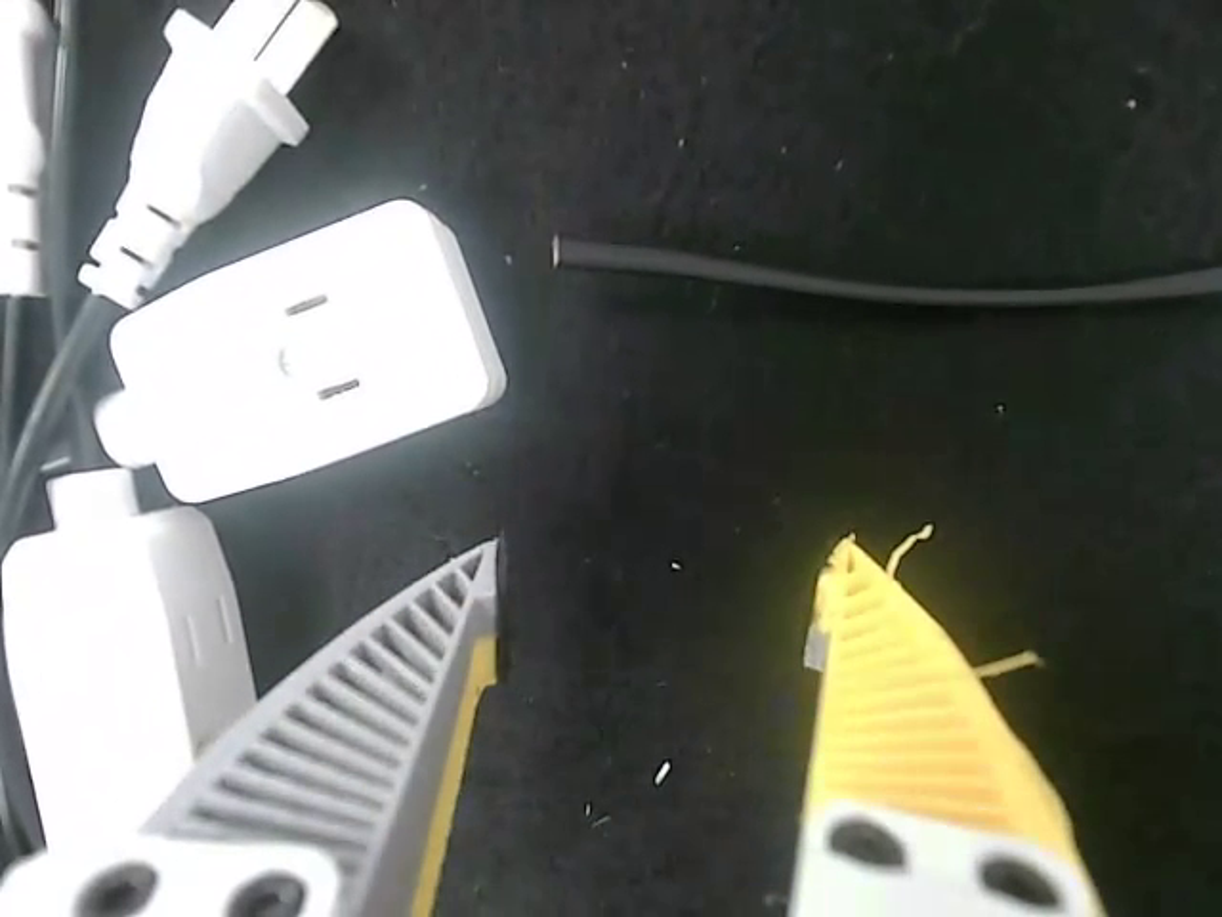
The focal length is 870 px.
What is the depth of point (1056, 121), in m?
0.143
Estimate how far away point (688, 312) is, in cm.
14.3
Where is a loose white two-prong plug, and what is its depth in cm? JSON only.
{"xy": [210, 125], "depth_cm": 12.1}
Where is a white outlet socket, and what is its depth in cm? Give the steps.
Pixel: (296, 346)
Edges: (98, 429), (475, 290)
Size in the image = sqrt((475 - 98)^2 + (429 - 290)^2) = 402 px
Real size ≈ 5.6 cm
Distance = focal length * real size / size in the image = 870 * 5.6 / 402 = 12.1 cm
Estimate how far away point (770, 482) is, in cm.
14.5
